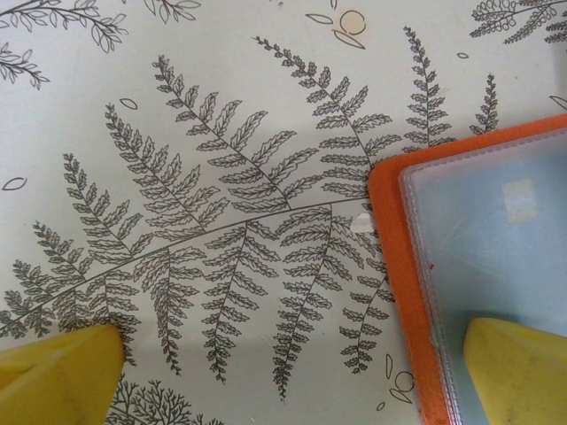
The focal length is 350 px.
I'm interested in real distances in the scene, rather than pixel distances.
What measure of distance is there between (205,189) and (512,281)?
9.3 centimetres

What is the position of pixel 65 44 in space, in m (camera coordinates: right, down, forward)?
(-0.063, -0.048, 0.097)

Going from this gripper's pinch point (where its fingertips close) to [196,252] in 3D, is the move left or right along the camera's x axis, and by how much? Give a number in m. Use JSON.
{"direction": "left", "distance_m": 0.027}

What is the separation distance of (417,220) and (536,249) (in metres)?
0.037

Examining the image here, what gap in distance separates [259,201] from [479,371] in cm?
7.3

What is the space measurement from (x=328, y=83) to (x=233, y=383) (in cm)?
9.0

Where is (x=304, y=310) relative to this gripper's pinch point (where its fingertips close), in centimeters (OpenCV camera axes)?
(0.3, -0.7, 0.4)

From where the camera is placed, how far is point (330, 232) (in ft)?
0.323

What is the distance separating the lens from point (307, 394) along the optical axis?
0.322ft

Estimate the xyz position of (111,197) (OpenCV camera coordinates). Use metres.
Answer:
(-0.049, -0.004, 0.097)

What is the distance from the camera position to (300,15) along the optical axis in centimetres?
9.9

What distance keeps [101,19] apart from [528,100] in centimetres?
12.6

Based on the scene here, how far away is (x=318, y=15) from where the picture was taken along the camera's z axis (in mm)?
99

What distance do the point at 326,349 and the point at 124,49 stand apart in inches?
4.06

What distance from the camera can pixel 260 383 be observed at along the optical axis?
3.84 inches

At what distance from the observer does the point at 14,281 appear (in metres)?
0.096

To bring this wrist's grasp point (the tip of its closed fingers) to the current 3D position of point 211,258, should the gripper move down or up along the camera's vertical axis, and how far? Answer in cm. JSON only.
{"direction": "up", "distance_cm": 2.1}

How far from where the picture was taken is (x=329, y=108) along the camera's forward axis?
0.324 feet

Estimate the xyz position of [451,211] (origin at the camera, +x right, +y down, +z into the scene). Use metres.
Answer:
(0.048, -0.001, 0.100)

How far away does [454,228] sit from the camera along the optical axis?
0.327 ft

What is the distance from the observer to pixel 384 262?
0.099 meters

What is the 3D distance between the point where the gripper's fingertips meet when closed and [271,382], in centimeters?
1.6
